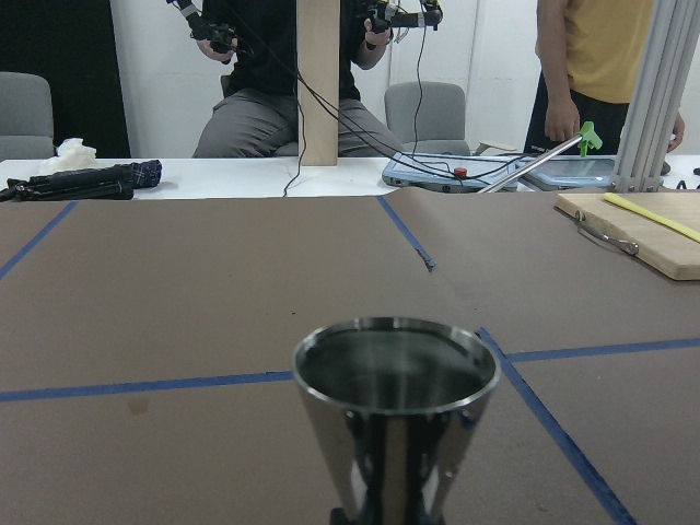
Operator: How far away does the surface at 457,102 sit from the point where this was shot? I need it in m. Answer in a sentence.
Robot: From the viewpoint of this photo, the surface at 457,102 is 2.269 metres away.
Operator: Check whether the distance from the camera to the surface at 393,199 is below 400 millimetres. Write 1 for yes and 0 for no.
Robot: 0
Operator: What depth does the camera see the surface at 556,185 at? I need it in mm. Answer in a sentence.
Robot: Along the camera's viewing axis, the surface at 556,185 is 1119 millimetres out.
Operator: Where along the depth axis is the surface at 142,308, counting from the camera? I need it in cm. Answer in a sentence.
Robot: The estimated depth of the surface at 142,308 from the camera is 42.0 centimetres.
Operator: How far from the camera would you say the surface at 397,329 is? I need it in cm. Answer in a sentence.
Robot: Looking through the camera, the surface at 397,329 is about 15.3 centimetres away.
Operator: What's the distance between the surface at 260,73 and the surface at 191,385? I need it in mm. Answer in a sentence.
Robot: The actual distance between the surface at 260,73 and the surface at 191,385 is close to 1401 millimetres.
